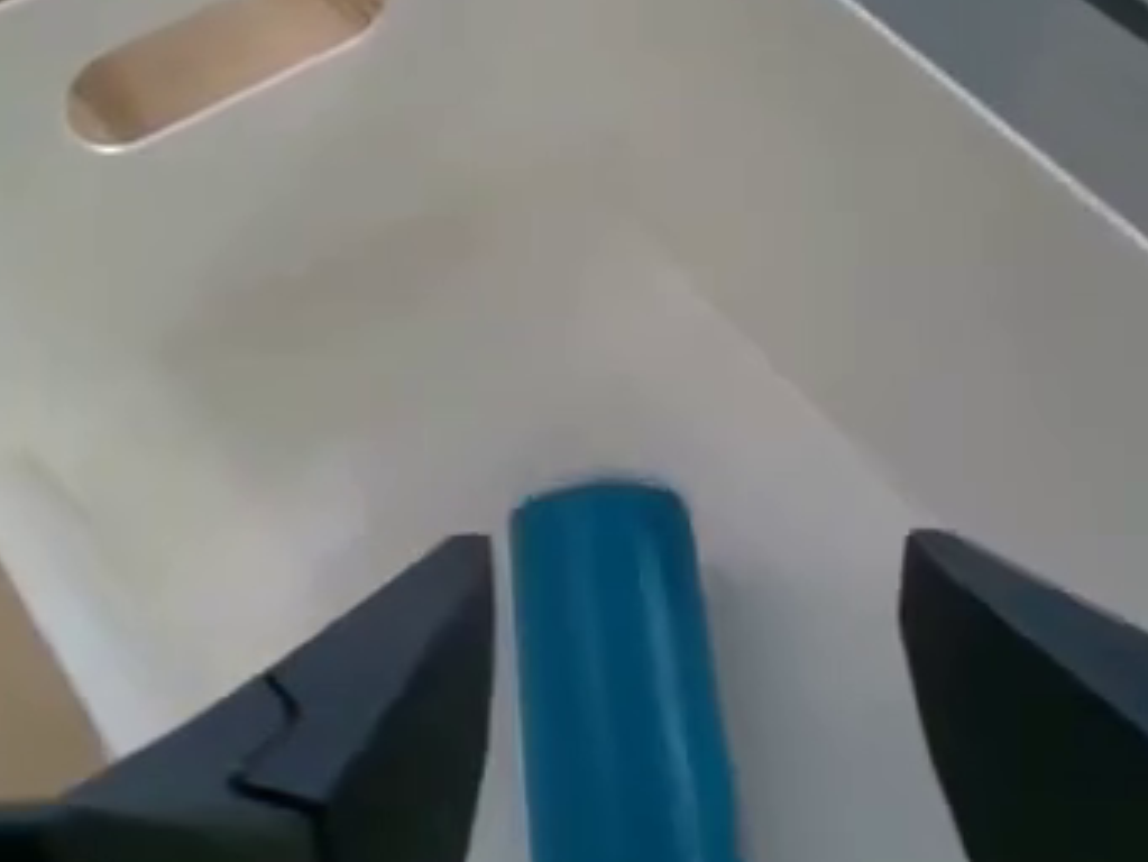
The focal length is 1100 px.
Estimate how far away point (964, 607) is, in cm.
9.0
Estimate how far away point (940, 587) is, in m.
0.095
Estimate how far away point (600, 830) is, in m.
0.158
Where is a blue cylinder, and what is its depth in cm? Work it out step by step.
Position in the image: (621, 705)
Edges: (523, 709), (714, 690)
Size in the image = √((714 − 523)² + (709 − 690)²) = 192 px
Physical size ≈ 3.0 cm
Distance = focal length × physical size ÷ size in the image = 1100 × 3.0 ÷ 192 = 17.2 cm
